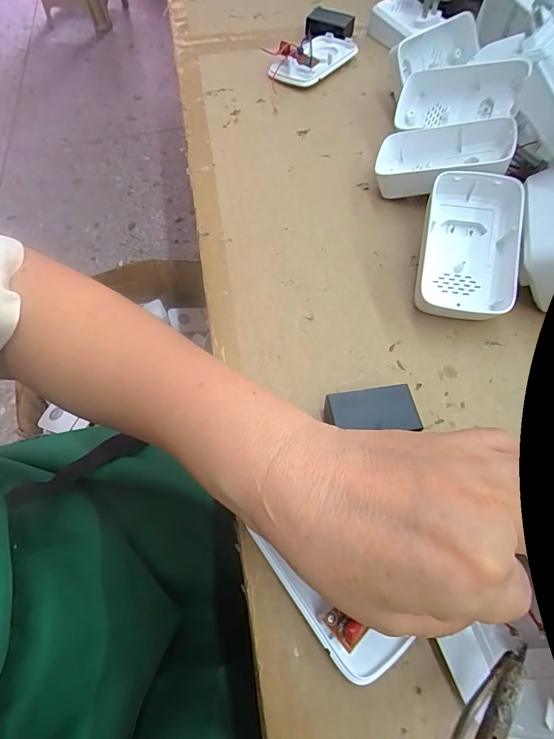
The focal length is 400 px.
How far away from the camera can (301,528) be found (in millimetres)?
143

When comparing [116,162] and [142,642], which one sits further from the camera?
[116,162]

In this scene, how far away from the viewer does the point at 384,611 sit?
0.14 meters

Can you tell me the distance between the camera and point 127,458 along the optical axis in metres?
0.34

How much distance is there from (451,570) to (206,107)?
0.43m

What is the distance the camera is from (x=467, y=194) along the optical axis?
0.27m

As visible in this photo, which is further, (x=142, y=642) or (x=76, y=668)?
(x=142, y=642)

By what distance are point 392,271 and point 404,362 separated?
7.5 centimetres

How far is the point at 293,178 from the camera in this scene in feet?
1.11

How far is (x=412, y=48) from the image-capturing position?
1.133ft

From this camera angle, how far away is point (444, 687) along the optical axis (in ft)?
0.58

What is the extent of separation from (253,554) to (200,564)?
17.9 cm

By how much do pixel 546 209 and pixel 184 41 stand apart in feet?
1.41

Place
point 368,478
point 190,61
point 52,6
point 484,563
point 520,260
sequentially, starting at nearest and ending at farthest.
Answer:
1. point 484,563
2. point 368,478
3. point 520,260
4. point 190,61
5. point 52,6

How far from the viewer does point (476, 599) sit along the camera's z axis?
4.77 inches

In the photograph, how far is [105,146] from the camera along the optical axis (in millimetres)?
1472

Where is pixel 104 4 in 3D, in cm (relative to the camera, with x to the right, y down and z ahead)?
(-75.1, -159.0, 172.5)

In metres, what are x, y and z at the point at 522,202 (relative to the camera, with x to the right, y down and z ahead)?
(0.159, -0.108, 0.255)

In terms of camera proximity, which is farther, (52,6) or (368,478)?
(52,6)

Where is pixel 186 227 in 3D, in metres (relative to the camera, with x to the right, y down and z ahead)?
(-0.294, -0.460, 1.282)

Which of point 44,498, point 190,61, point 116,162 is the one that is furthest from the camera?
point 116,162

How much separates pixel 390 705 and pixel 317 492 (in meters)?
0.12

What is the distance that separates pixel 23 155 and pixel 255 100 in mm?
1527
